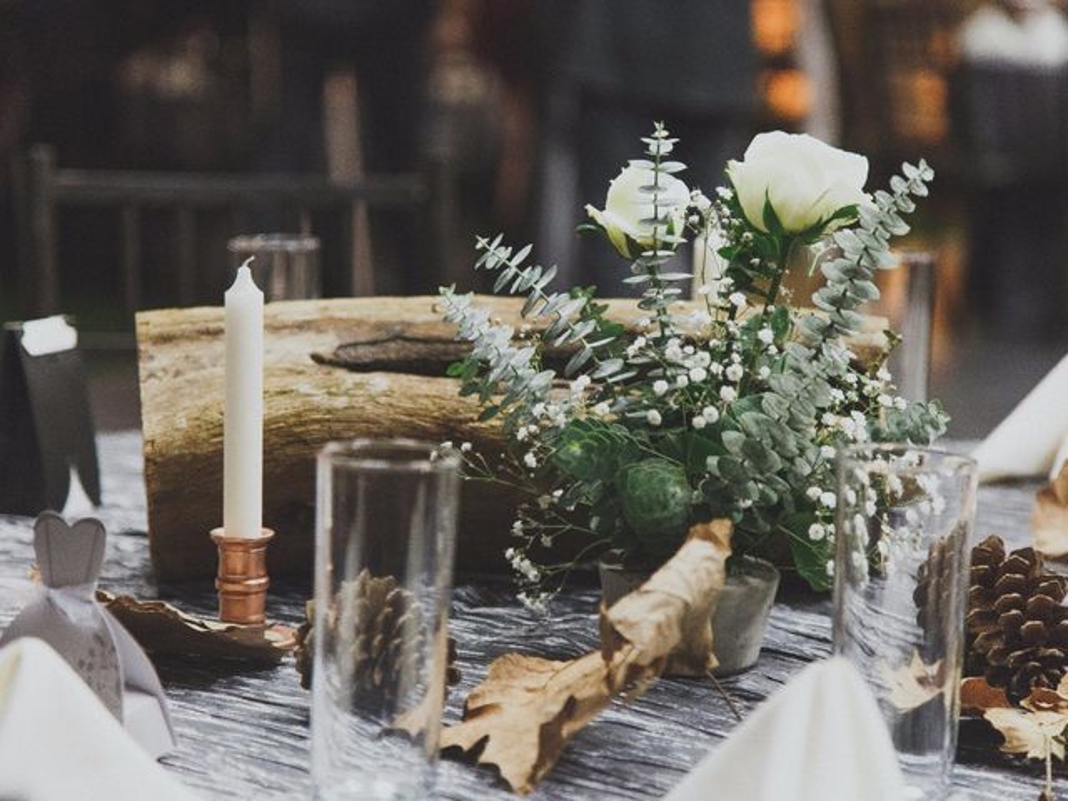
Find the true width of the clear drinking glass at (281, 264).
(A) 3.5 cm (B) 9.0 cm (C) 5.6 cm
(C) 5.6 cm
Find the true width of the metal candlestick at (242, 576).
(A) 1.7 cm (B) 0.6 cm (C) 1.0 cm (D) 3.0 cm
(D) 3.0 cm
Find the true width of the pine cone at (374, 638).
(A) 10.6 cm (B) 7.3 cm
(B) 7.3 cm
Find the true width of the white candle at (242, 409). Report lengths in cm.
2.1 cm
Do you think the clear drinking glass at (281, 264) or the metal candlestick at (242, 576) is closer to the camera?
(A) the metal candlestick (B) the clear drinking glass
(A) the metal candlestick
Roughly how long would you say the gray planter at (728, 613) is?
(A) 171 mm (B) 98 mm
(B) 98 mm
